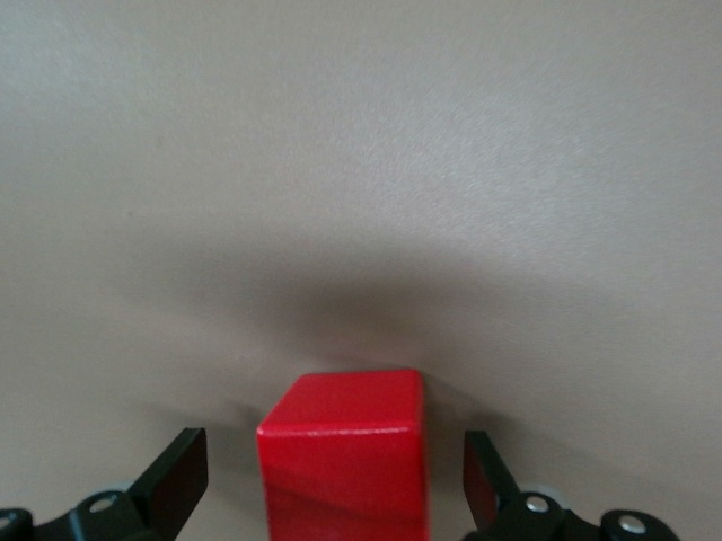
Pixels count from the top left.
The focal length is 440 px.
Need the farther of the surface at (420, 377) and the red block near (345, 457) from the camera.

surface at (420, 377)

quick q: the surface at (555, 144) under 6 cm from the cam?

no

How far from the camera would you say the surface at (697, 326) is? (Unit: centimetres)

15.4

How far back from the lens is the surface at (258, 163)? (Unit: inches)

6.5

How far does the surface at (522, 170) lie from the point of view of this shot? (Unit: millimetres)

155

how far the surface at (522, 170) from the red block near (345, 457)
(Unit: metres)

0.113

